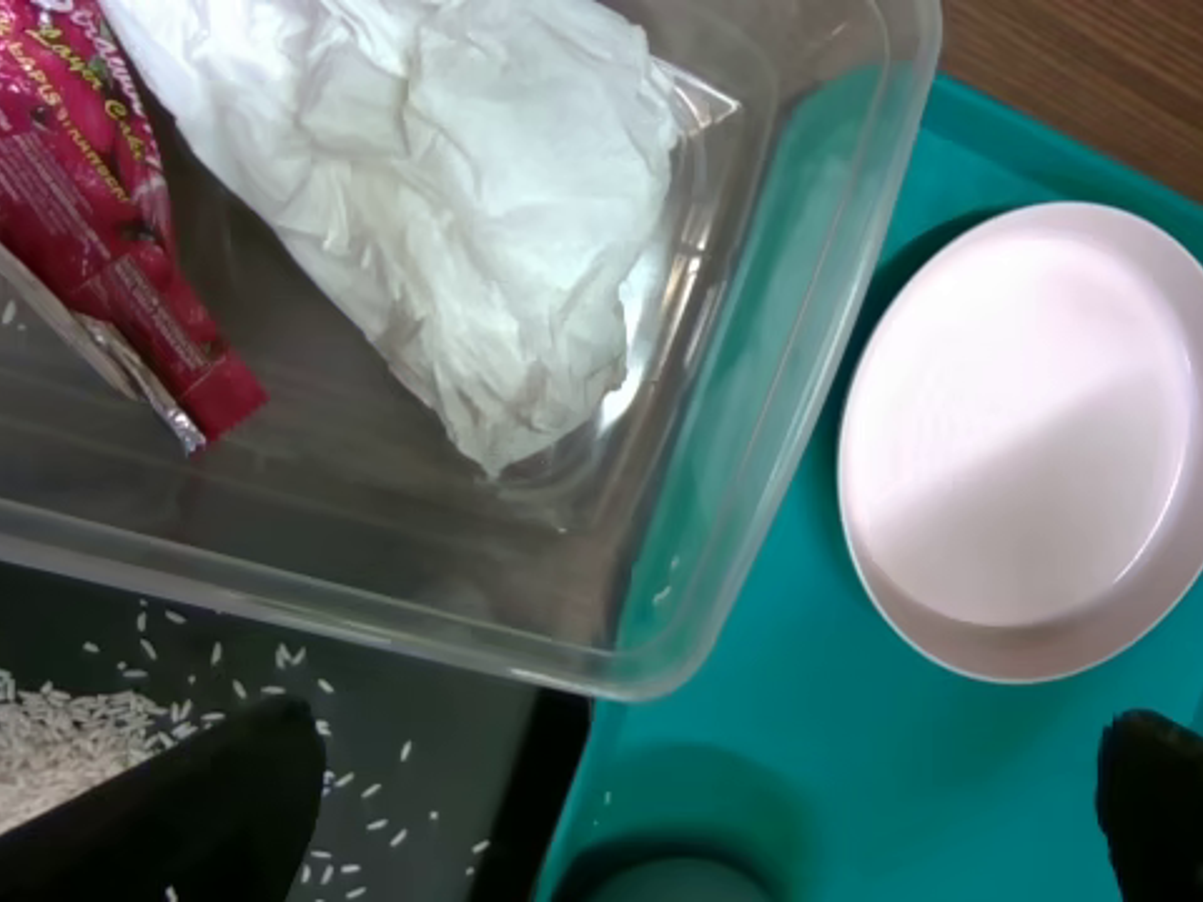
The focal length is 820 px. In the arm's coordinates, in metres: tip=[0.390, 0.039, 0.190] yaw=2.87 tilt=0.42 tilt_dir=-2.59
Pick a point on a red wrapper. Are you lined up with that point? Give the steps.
Red wrapper: at (36, 151)
Spot straight below the gripper: (549, 469)
Error right in the picture ≈ -0.124 m
Error up in the picture ≈ 0.088 m
Picture right, in the arm's axes = (cos(yaw), sin(yaw)) = (cos(2.87), sin(2.87)) = (-0.963, 0.268)
Picture up, in the arm's axes = (-sin(yaw), cos(yaw)) = (-0.268, -0.963)
Move = error right * picture right + error up * picture up = -0.124 * (-0.963, 0.268) + 0.088 * (-0.268, -0.963) = (0.096, -0.118) m
New position = tip + move = (0.390, 0.039) + (0.096, -0.118) = (0.486, -0.079) m
Distance to move = sqrt(0.096^2 + (-0.118)^2) = 0.152 m
Lined up (within 0.02 m)? 0.152 >= 0.02, so no
